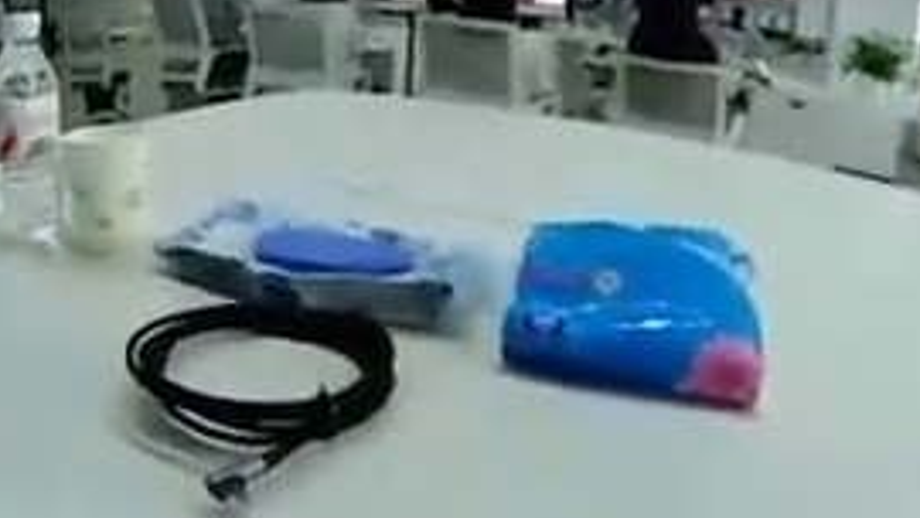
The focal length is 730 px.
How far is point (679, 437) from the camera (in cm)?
32.7
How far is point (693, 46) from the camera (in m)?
2.575
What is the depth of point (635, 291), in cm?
36.5
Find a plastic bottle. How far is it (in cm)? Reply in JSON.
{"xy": [15, 114], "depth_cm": 45.1}
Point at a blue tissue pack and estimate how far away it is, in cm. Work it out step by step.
Pixel: (628, 308)
Endpoints: (515, 288), (761, 324)
Apparent span = √((761 − 515)² + (324 − 288)²) = 249 px
Actual span ≈ 12.8 cm
Depth = focal length × actual span / apparent span = 730 × 12.8 / 249 = 37.5 cm
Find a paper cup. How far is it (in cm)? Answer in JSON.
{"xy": [107, 155], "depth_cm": 45.7}
